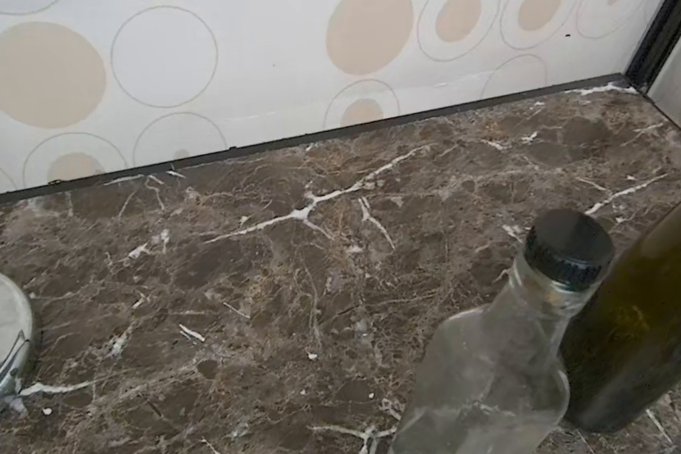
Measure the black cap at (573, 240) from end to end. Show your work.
True span: about 2.6 cm
Opposite edges: (549, 277), (589, 217)
Span in pixels = sqrt((589 - 549)^2 + (277 - 217)^2) = 72 px
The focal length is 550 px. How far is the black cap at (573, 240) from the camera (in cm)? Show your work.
Depth = focal length * true span / span in pixels = 550 * 2.6 / 72 = 19.9 cm
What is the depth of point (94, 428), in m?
0.410
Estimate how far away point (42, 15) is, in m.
0.480
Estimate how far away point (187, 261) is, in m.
0.511
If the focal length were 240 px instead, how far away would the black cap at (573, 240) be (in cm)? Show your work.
Depth = focal length * true span / span in pixels = 240 * 2.6 / 72 = 8.7 cm
